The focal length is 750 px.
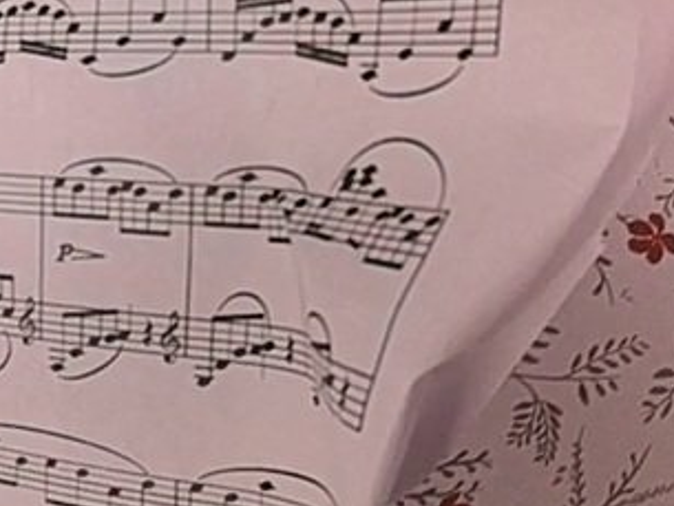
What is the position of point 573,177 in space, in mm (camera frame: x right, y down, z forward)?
(30, -9, 93)

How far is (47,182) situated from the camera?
10.5 cm

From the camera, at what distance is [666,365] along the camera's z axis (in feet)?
0.778

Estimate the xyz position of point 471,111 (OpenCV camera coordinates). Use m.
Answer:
(0.017, -0.018, 0.094)

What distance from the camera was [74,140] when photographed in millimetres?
103

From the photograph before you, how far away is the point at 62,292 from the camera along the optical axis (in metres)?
0.107

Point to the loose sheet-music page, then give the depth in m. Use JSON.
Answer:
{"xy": [138, 85], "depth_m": 0.100}

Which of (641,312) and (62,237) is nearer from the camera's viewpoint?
(62,237)

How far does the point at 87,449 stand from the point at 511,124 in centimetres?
7.7

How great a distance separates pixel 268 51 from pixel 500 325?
47 millimetres

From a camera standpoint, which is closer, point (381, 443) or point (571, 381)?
point (381, 443)

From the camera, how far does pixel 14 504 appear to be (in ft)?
0.358

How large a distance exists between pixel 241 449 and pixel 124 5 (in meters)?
0.064

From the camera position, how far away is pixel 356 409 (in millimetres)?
94

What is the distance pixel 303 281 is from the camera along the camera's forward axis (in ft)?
0.321

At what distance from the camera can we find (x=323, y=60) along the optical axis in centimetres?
9.6

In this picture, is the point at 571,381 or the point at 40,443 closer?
the point at 40,443
